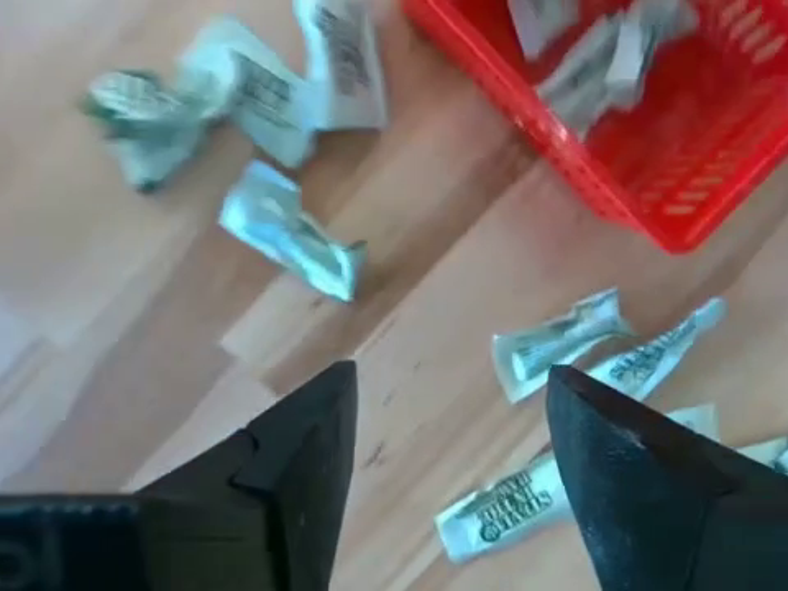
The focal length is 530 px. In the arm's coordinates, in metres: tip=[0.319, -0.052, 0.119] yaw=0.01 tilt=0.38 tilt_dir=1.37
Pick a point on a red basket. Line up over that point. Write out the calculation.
Red basket: at (747, 82)
Where the gripper would land: (413, 352)
Error right in the image ≈ 0.138 m
Error up in the image ≈ 0.112 m
Image right, in the arm's axes = (cos(yaw), sin(yaw)) = (cos(0.01), sin(0.01)) = (1.000, 0.010)
Image up, in the arm's axes = (-sin(yaw), cos(yaw)) = (-0.010, 1.000)
Move = error right × image right + error up × image up = 0.138 × (1.000, 0.010) + 0.112 × (-0.010, 1.000) = (0.137, 0.113) m
New position = tip + move = (0.319, -0.052) + (0.137, 0.113) = (0.456, 0.061) m
Length of the move = √(0.137² + 0.113²) = 0.178 m
Lined up to begin with (within 0.02 m)? 0.178 ≥ 0.02, so no
